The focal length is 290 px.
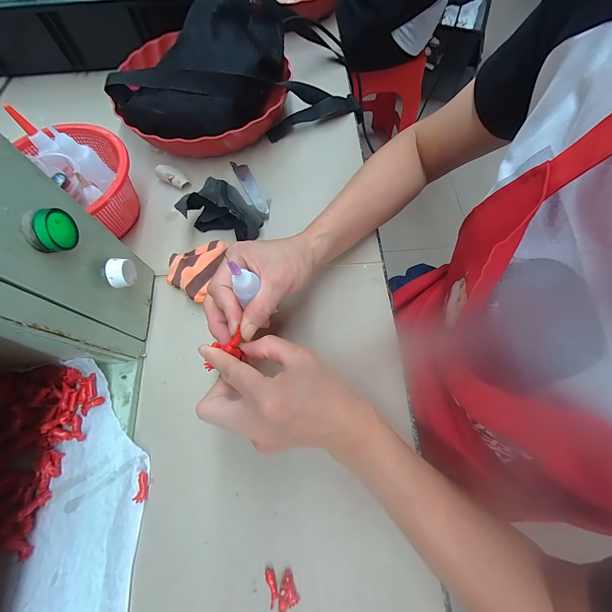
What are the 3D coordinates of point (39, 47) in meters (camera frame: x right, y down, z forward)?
(-0.408, -0.396, 0.437)

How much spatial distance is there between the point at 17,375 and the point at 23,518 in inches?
4.70

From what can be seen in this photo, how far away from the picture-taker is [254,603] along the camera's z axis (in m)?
0.229

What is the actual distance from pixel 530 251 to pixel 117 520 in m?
0.389

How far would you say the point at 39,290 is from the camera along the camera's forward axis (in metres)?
0.189

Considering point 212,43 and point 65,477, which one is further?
point 212,43

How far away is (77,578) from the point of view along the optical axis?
0.224 metres

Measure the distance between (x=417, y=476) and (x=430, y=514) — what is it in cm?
2.5

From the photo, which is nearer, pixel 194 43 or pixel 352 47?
pixel 194 43

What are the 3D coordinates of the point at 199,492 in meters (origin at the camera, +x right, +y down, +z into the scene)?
(-0.096, 0.169, 0.258)

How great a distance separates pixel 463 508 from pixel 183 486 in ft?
0.762

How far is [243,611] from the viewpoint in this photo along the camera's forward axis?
228 mm

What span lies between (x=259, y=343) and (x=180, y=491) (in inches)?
6.29

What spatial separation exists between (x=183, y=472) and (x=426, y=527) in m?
0.208

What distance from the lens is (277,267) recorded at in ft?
0.804

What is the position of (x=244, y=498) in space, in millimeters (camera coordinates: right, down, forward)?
(-55, 172, 256)

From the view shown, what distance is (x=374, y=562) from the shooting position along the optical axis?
0.790 ft

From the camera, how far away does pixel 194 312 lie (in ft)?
1.055

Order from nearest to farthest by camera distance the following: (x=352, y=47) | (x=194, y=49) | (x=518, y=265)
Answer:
(x=518, y=265) < (x=194, y=49) < (x=352, y=47)

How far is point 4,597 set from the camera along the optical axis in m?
0.219

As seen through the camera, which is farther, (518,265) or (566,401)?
(518,265)

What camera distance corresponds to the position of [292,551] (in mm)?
242

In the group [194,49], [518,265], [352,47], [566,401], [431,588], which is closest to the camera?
[566,401]
